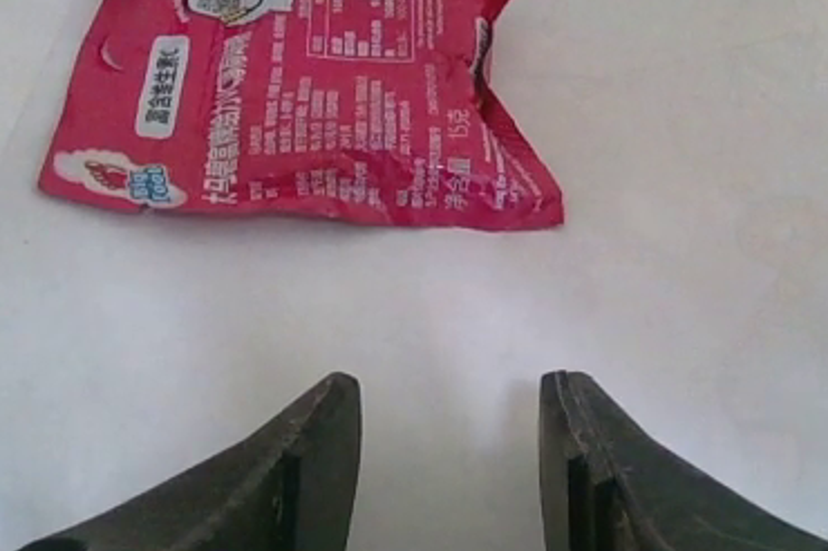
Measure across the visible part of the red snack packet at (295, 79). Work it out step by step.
Physical size ≈ 11.1 cm
Edges: (89, 35), (515, 127)
Size in pixels = √((515 − 89)² + (127 − 35)²) = 436 px
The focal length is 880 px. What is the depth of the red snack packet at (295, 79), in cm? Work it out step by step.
Depth = focal length × physical size ÷ size in pixels = 880 × 11.1 ÷ 436 = 22.4 cm
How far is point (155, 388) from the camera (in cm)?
16.7
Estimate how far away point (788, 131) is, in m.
0.26
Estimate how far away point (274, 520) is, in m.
0.09
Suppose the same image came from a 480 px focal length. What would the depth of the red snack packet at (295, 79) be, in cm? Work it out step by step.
Depth = focal length × physical size ÷ size in pixels = 480 × 11.1 ÷ 436 = 12.2 cm
